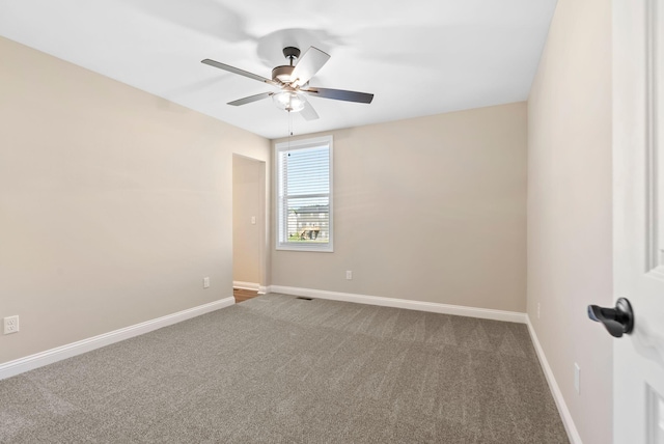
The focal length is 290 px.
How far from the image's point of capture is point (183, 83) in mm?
2902

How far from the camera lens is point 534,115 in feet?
9.02

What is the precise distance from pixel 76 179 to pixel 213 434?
2428 millimetres

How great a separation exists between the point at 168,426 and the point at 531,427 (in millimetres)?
2035

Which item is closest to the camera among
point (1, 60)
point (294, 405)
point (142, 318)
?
point (294, 405)

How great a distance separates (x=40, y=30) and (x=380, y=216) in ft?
11.9

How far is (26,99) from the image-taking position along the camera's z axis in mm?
2271

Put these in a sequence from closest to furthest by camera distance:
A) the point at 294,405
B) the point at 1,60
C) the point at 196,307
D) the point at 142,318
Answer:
the point at 294,405 → the point at 1,60 → the point at 142,318 → the point at 196,307

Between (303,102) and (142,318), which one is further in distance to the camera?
(142,318)

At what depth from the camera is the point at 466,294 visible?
11.6 feet

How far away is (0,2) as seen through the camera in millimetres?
1841

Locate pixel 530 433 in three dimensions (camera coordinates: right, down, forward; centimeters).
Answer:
(108, 115, 158)

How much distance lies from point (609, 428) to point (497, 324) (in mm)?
2379

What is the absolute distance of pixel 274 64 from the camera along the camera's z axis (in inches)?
101

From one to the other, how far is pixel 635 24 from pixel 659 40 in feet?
0.31

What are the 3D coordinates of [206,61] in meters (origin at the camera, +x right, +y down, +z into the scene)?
(-0.83, -1.07, 1.93)

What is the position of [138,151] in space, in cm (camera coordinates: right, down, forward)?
(-202, -73, 304)

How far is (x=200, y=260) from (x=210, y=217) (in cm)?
57

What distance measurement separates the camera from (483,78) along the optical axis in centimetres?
278

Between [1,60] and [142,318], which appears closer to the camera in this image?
[1,60]

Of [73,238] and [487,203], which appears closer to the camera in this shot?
[73,238]

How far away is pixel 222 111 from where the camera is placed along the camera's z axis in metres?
3.63

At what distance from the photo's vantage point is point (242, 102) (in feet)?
8.23
